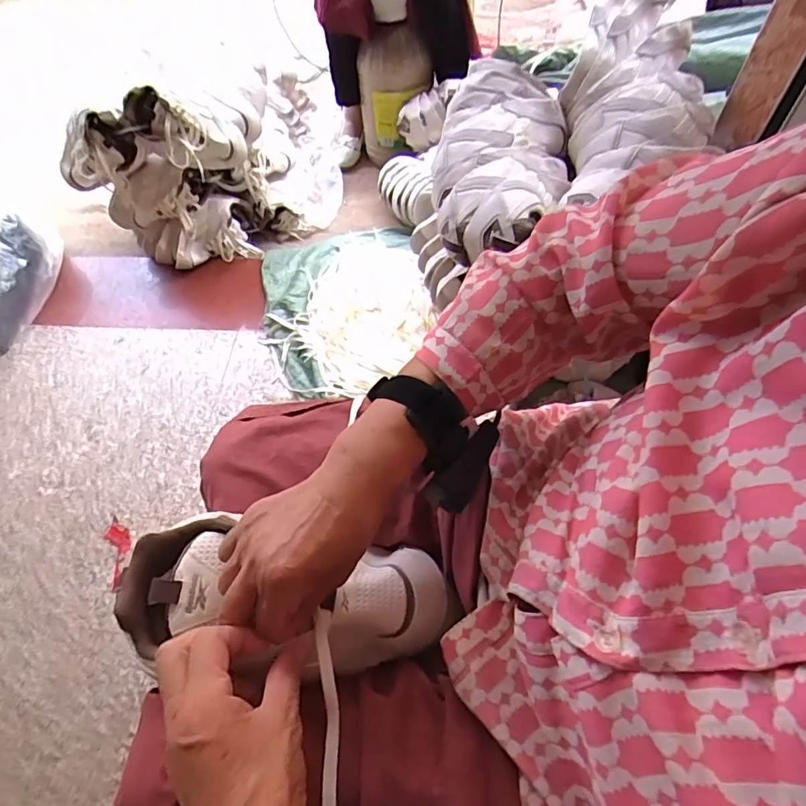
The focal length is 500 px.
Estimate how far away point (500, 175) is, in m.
0.697
